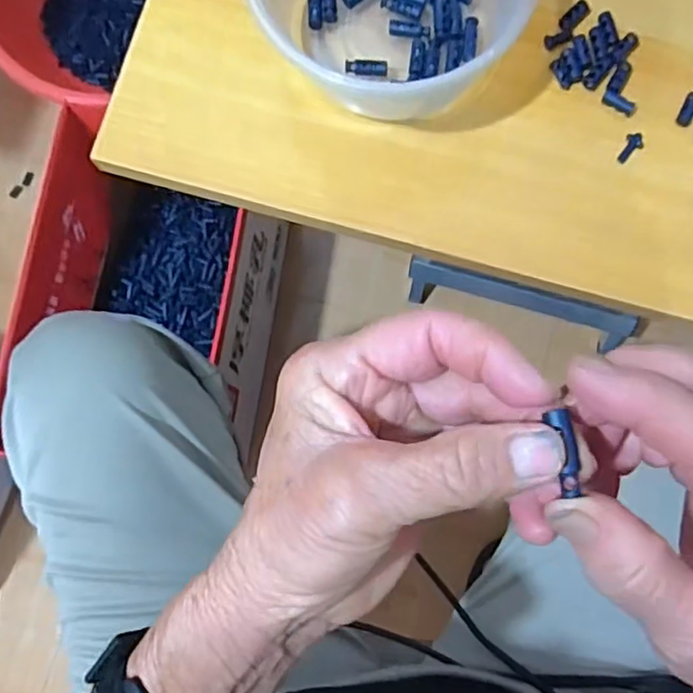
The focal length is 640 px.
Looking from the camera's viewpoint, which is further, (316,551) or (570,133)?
(570,133)

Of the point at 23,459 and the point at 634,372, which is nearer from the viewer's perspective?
the point at 634,372

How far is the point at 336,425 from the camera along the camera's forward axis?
18.9 centimetres

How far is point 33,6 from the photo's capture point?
0.967m

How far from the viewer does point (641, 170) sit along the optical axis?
355mm

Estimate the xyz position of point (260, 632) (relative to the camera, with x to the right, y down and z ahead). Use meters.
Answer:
(-0.026, 0.089, 0.194)

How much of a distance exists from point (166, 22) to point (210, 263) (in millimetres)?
440

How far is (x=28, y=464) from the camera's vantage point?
0.397m

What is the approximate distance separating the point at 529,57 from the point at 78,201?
1.807 feet

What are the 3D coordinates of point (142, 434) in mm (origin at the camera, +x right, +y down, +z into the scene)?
(-121, 55, 400)

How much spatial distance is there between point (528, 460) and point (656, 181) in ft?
0.848

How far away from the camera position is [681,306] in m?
0.339

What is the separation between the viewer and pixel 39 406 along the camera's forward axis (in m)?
0.394

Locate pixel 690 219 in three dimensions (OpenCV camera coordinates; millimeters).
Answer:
(197, -72, 351)

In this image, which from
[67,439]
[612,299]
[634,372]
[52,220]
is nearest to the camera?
[634,372]

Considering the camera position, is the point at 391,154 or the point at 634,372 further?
the point at 391,154

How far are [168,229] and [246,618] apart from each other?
2.423 ft

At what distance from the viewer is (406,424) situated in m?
0.204

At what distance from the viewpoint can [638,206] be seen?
0.353 m

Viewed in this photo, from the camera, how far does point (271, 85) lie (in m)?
0.383

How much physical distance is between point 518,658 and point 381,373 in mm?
302

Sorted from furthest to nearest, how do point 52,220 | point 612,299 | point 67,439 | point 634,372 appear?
1. point 52,220
2. point 67,439
3. point 612,299
4. point 634,372

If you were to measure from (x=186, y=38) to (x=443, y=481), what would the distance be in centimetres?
33.6
